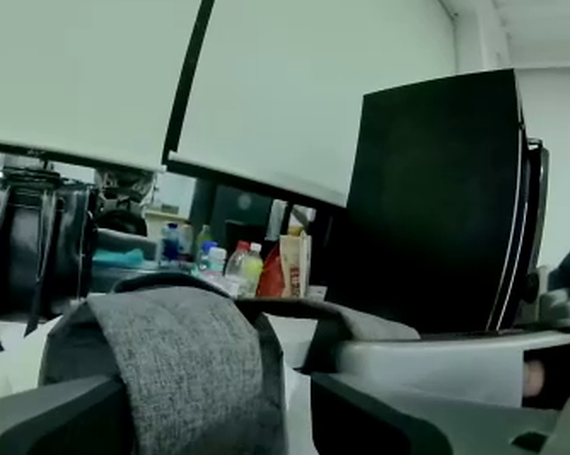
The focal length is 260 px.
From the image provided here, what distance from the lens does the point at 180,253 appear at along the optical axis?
0.96 m

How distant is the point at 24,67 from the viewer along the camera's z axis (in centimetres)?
32.3

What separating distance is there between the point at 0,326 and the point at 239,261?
0.56 meters

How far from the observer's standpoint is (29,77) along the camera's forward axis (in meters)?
0.34

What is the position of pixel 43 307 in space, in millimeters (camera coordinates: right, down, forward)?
(-446, 148, 336)

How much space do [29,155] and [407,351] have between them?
2.294ft

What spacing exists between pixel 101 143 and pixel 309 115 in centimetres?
61.0

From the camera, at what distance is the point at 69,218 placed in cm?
38.0

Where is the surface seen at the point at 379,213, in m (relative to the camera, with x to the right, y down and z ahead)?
(0.200, -0.030, 0.547)

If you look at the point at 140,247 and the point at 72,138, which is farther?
the point at 140,247

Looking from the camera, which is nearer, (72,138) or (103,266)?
(72,138)

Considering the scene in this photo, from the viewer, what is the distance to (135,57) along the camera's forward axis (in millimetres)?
472

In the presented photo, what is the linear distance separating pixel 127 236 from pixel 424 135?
1092 mm

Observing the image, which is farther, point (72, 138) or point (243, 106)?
point (243, 106)

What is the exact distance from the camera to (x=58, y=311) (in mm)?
359

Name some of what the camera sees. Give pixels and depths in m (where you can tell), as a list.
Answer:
- grey shoulder strap (186, 391)
- black bag (23, 244): 0.317 m
- dark panel (441, 205): 0.455 m

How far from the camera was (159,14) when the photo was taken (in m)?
0.48

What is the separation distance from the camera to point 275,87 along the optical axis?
71.4 centimetres
